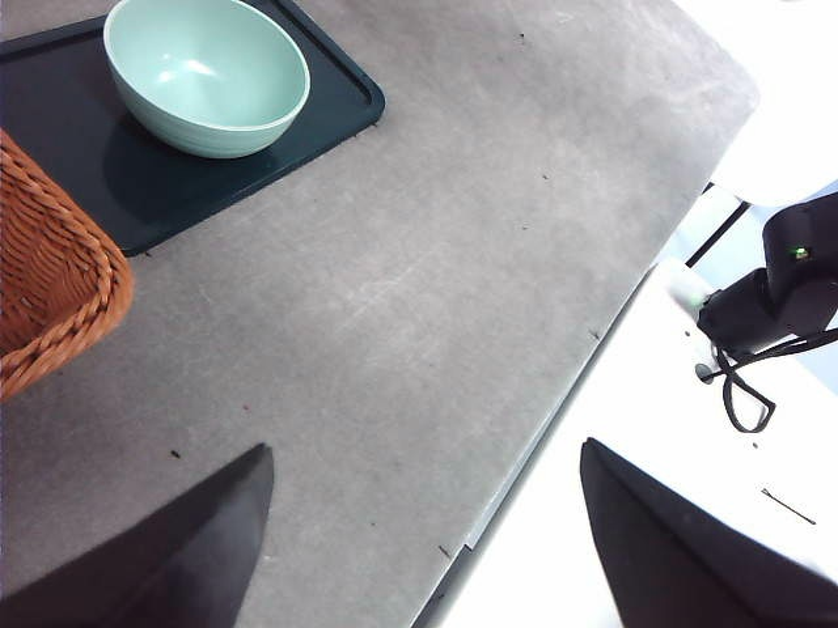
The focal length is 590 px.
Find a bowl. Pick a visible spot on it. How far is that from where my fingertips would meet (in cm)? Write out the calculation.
Where the fingertips would meet: at (433, 457), depth: about 12.3 cm
Bowl: at (207, 72), depth: about 42.7 cm
Ahead = object depth - fingertip depth = 42.7 - 12.3 = 30.4 cm
Right of the fingertips: about -15.9 cm
Down from the fingertips: about -20.3 cm
Straight-line distance = sqrt(ahead^2 + right^2 + down^2) = sqrt(30.4^2 + (-15.9)^2 + (-20.3)^2) = 39.9 cm
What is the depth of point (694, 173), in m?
0.666
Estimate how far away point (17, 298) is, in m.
0.305
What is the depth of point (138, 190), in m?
0.369
